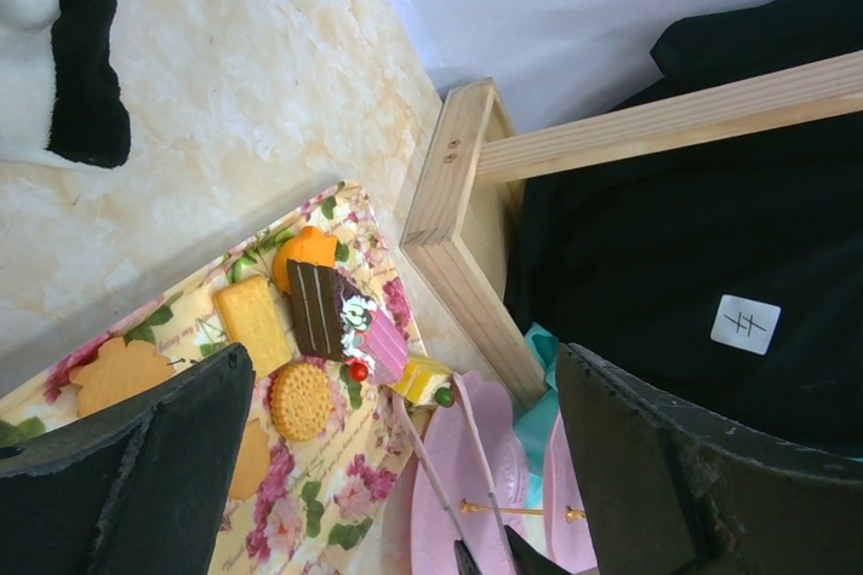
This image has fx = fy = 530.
The along-axis distance from the fingertips to the chocolate slice at pixel (314, 308) works out to 4.3 inches.
The forward offset of the round biscuit at pixel (302, 400) from the gripper's fingertips along the gripper's axis is 2.8 inches.
For the fingers to line up with the chocolate slice at pixel (314, 308), the hand should shift 2.1 inches to the left.
